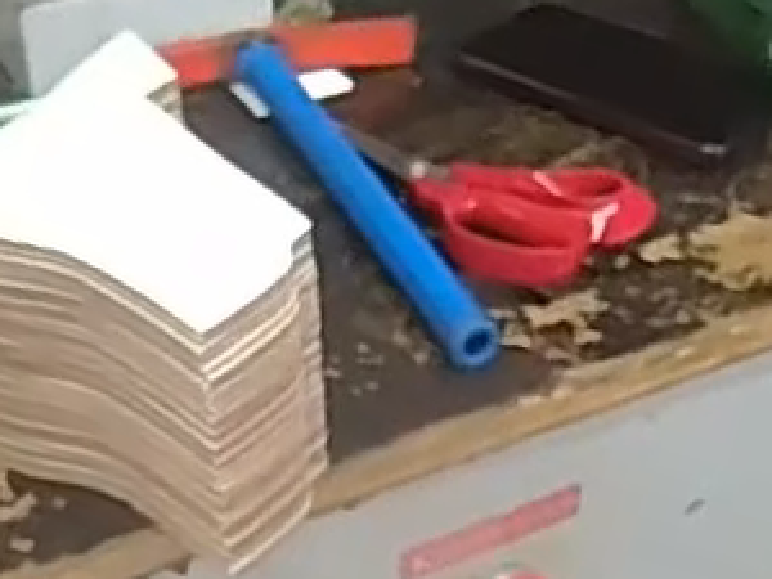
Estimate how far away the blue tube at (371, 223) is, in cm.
70.0
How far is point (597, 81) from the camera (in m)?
0.792
